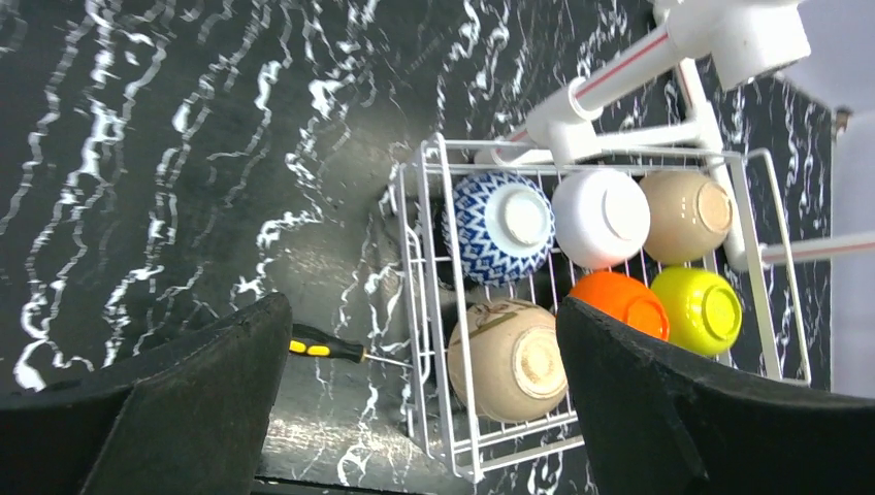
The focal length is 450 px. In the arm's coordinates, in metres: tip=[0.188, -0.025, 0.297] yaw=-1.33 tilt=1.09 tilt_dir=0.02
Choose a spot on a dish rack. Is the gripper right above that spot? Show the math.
Dish rack: pixel (472, 442)
Going straight down, the gripper lands at: (305, 320)
Offset right in the image ~ 0.098 m
Offset up in the image ~ -0.085 m
Image right, in the arm's axes = (cos(yaw), sin(yaw)) = (cos(-1.33), sin(-1.33)) = (0.238, -0.971)
Image up, in the arm's axes = (-sin(yaw), cos(yaw)) = (0.971, 0.238)
Move = offset right * image right + offset up * image up = 0.098 * (0.238, -0.971) + (-0.085) * (0.971, 0.238) = (-0.059, -0.115) m
Target = tip + move = (0.188, -0.025) + (-0.059, -0.115) = (0.129, -0.140) m
Distance to move = sqrt((-0.059)**2 + (-0.115)**2) = 0.129 m
Lined up (within 0.02 m)? 0.129 >= 0.02, so no
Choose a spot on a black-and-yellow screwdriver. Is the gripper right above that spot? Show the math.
Black-and-yellow screwdriver: pixel (314, 344)
Going straight down, the gripper lands at: (305, 320)
Offset right in the image ~ 0.006 m
Offset up in the image ~ -0.021 m
Image right, in the arm's axes = (cos(yaw), sin(yaw)) = (cos(-1.33), sin(-1.33)) = (0.238, -0.971)
Image up, in the arm's axes = (-sin(yaw), cos(yaw)) = (0.971, 0.238)
Move = offset right * image right + offset up * image up = 0.006 * (0.238, -0.971) + (-0.021) * (0.971, 0.238) = (-0.019, -0.011) m
Target = tip + move = (0.188, -0.025) + (-0.019, -0.011) = (0.169, -0.036) m
Distance to move = sqrt((-0.019)**2 + (-0.011)**2) = 0.022 m
Lined up (within 0.02 m)? 0.022 >= 0.02, so no
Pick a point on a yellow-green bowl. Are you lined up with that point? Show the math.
Yellow-green bowl: pixel (697, 296)
Going straight down, the gripper lands at: (305, 320)
Offset right in the image ~ 0.396 m
Offset up in the image ~ 0.026 m
Image right, in the arm's axes = (cos(yaw), sin(yaw)) = (cos(-1.33), sin(-1.33)) = (0.238, -0.971)
Image up, in the arm's axes = (-sin(yaw), cos(yaw)) = (0.971, 0.238)
Move = offset right * image right + offset up * image up = 0.396 * (0.238, -0.971) + 0.026 * (0.971, 0.238) = (0.119, -0.378) m
Target = tip + move = (0.188, -0.025) + (0.119, -0.378) = (0.307, -0.403) m
Distance to move = sqrt(0.119**2 + (-0.378)**2) = 0.396 m
Lined up (within 0.02 m)? 0.396 >= 0.02, so no
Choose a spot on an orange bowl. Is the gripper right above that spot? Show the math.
Orange bowl: pixel (609, 291)
Going straight down, the gripper lands at: (305, 320)
Offset right in the image ~ 0.286 m
Offset up in the image ~ 0.030 m
Image right, in the arm's axes = (cos(yaw), sin(yaw)) = (cos(-1.33), sin(-1.33)) = (0.238, -0.971)
Image up, in the arm's axes = (-sin(yaw), cos(yaw)) = (0.971, 0.238)
Move = offset right * image right + offset up * image up = 0.286 * (0.238, -0.971) + 0.030 * (0.971, 0.238) = (0.097, -0.271) m
Target = tip + move = (0.188, -0.025) + (0.097, -0.271) = (0.285, -0.296) m
Distance to move = sqrt(0.097**2 + (-0.271)**2) = 0.288 m
Lined up (within 0.02 m)? 0.288 >= 0.02, so no
